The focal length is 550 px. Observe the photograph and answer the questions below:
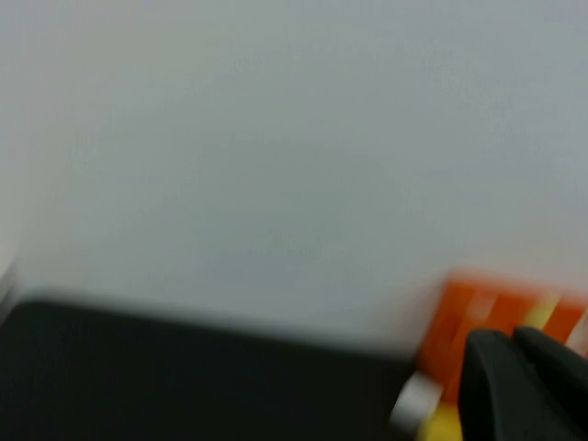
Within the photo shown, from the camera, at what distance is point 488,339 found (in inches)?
4.08

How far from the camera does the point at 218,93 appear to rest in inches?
21.43

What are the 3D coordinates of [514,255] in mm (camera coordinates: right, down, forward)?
(261, 33, 652)

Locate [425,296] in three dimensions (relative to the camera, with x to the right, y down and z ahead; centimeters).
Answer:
(16.4, 8.3, 67.5)

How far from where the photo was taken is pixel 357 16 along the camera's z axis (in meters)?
0.516

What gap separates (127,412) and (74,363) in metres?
0.084

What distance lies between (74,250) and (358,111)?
1.143 feet

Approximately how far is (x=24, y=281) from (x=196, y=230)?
20.8 centimetres

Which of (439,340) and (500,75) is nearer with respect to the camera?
(500,75)

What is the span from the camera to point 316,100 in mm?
551

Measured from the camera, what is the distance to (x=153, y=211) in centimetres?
60.7

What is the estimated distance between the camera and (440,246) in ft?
2.104

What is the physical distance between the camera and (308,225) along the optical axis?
0.621m

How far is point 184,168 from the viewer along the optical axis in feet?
1.912

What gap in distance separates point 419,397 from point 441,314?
11.4 cm

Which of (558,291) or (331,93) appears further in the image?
(558,291)

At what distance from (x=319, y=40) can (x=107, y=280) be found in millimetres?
360

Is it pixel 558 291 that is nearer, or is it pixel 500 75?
pixel 500 75

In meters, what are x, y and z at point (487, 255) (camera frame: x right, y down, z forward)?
(0.229, 0.033, 0.650)

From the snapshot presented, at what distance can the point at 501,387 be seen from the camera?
0.087 metres

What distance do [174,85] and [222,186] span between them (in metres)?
0.116
